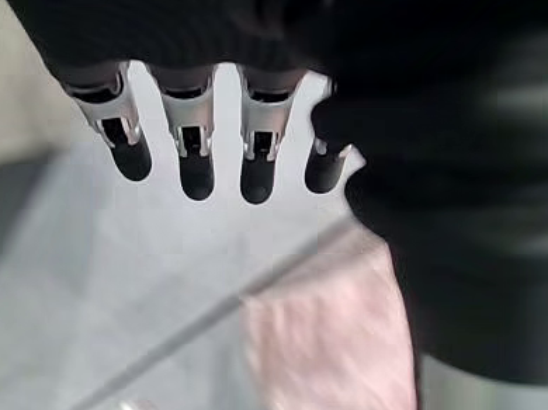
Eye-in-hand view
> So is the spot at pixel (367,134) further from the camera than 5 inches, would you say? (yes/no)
No
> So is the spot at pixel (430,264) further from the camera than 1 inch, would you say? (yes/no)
Yes
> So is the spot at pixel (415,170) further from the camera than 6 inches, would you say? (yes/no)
No
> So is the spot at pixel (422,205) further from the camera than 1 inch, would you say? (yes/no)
Yes
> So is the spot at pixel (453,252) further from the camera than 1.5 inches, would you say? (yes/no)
Yes
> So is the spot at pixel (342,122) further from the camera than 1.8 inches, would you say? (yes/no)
Yes
